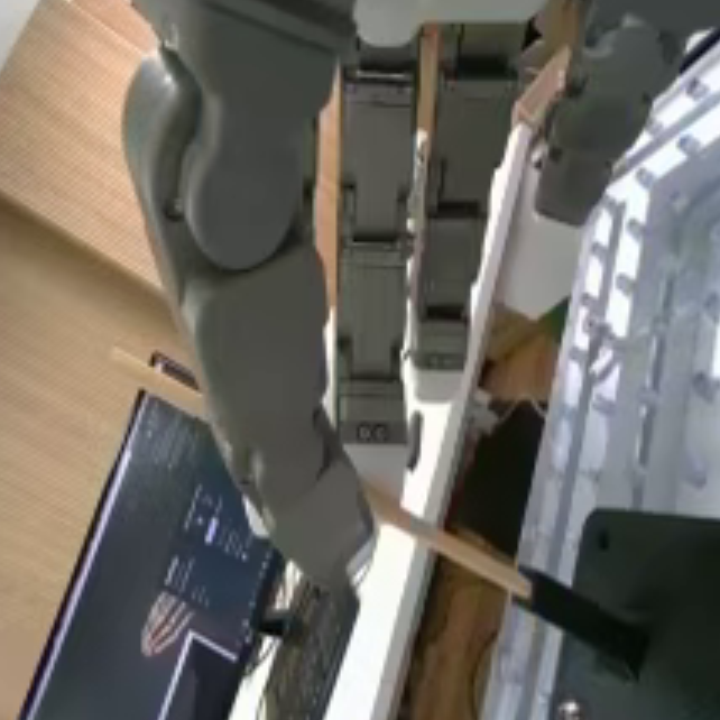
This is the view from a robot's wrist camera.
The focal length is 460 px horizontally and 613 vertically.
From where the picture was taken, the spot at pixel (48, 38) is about 230.0 centimetres away.
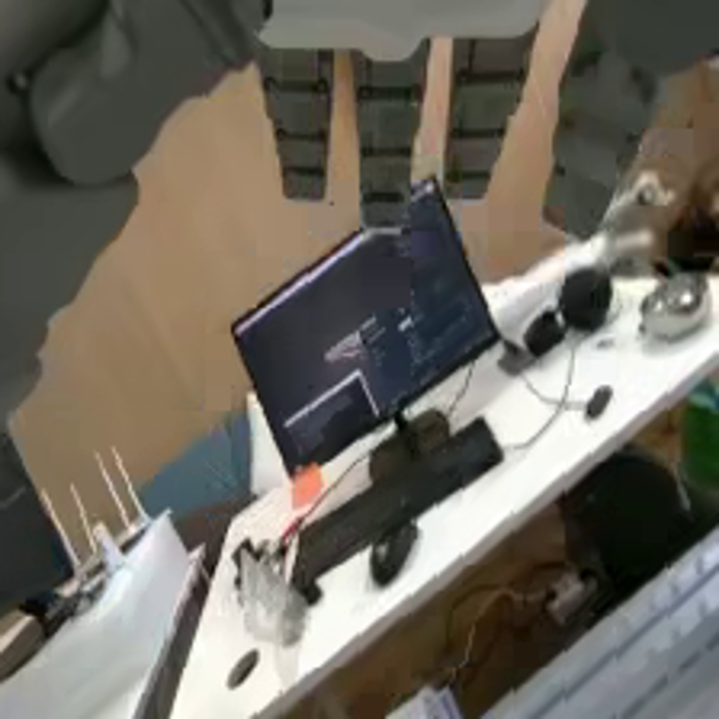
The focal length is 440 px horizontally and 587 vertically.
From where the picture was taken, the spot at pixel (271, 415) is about 102.3 centimetres away.
